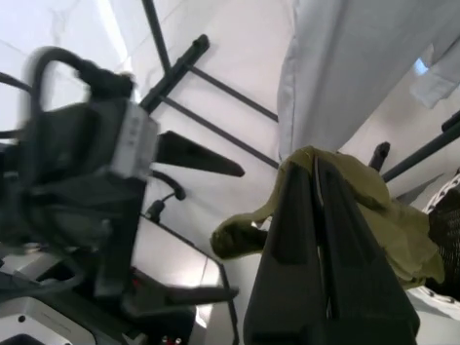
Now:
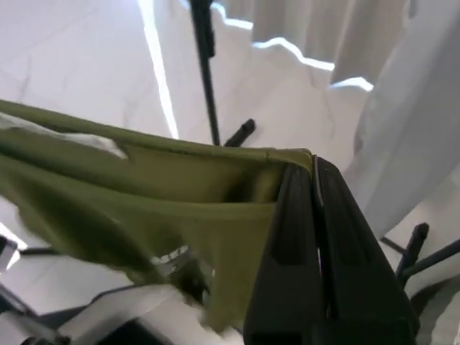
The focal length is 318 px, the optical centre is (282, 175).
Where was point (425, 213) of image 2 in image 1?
[386, 132]
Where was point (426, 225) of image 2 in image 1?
[387, 144]
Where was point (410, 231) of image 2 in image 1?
[372, 150]
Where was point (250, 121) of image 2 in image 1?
[203, 37]
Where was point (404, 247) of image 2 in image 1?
[365, 165]
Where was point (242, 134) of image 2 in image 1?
[194, 50]
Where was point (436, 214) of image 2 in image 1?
[396, 132]
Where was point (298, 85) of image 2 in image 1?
out of view
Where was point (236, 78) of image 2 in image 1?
out of view
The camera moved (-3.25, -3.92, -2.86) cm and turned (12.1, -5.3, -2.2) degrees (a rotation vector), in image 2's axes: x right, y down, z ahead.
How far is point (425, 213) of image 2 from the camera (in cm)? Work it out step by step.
Same point in image 1: (386, 132)
Lens distortion: small
Corrected for the turn = (386, 132) rotated by (-12.1, 5.3, 2.2) degrees = (419, 204)
Parallax in y = 204 − 213 = -9 px, too small to triangulate
Depth ≈ 109.3 cm
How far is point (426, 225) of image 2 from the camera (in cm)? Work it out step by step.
Same point in image 1: (387, 144)
Lens distortion: small
Corrected for the turn = (387, 144) rotated by (-12.1, 5.3, 2.2) degrees = (421, 216)
Parallax in y = 216 − 225 = -9 px, too small to triangulate
Depth ≈ 103.6 cm
